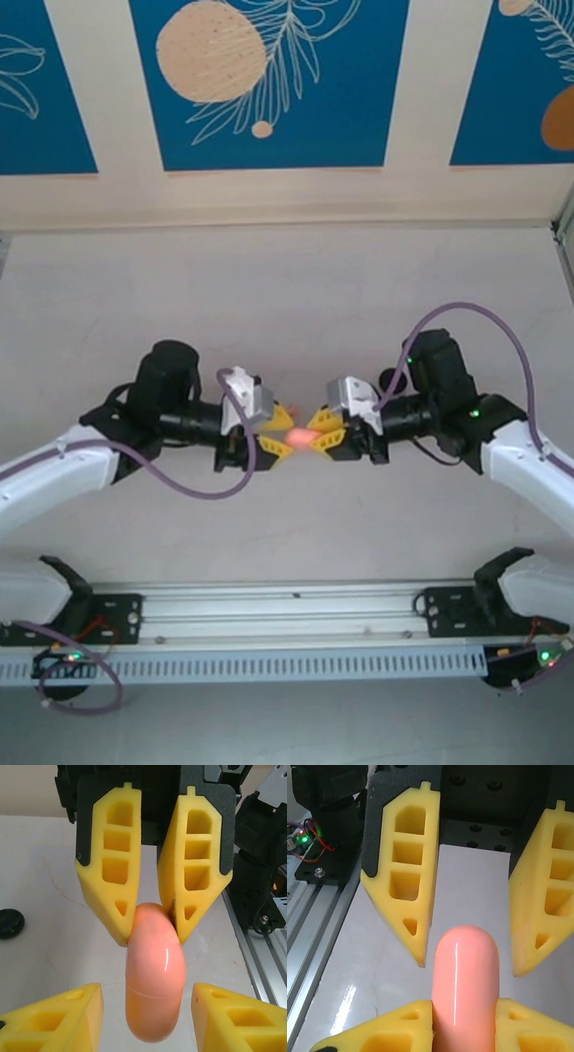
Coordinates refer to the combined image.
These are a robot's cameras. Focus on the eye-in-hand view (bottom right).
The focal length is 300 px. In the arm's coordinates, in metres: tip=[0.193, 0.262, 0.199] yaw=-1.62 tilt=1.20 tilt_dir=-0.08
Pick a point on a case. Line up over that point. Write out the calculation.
Case: at (463, 977)
Where the gripper would land: (464, 1015)
Gap right in the image: about -0.002 m
Gap up in the image: about 0.005 m
Image right, in the arm's axes = (cos(yaw), sin(yaw)) = (cos(-1.62), sin(-1.62)) = (-0.049, -0.999)
Image up, in the arm's axes = (-sin(yaw), cos(yaw)) = (0.999, -0.049)
Move = gap right * image right + gap up * image up = -0.002 * (-0.049, -0.999) + 0.005 * (0.999, -0.049) = (0.005, 0.002) m
Target = tip + move = (0.193, 0.262) + (0.005, 0.002) = (0.198, 0.264) m
Distance to move = sqrt(0.005^2 + 0.002^2) = 0.005 m
Lined up already (within 0.02 m)? 0.005 < 0.02, so yes
